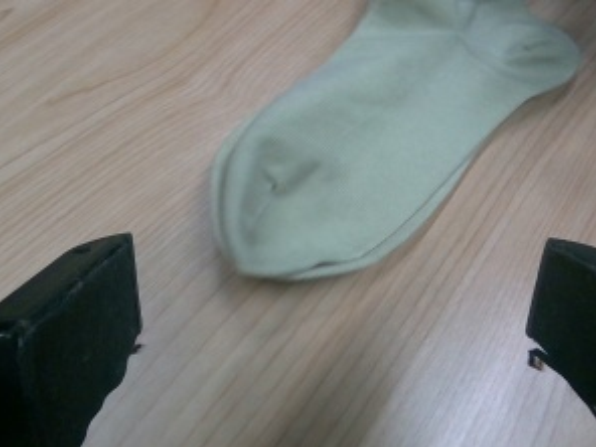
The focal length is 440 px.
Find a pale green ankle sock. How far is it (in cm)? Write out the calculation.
Pixel: (381, 131)
Endpoints: (320, 66), (444, 196)
Apparent size = √((444 − 320)² + (196 − 66)²) = 180 px
Real size ≈ 7.6 cm
Distance from the camera = focal length × real size / apparent size = 440 × 7.6 / 180 = 18.6 cm
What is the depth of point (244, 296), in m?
0.149
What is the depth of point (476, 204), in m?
0.170
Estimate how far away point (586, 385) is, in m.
0.079
